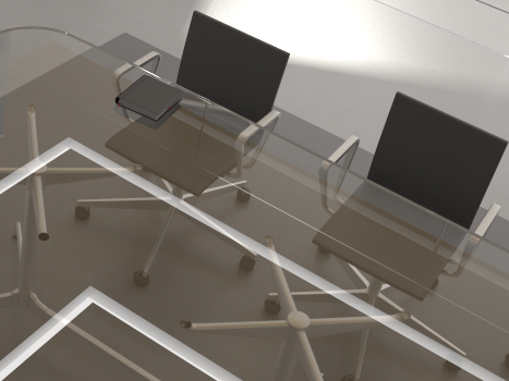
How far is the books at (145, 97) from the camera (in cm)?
324.1
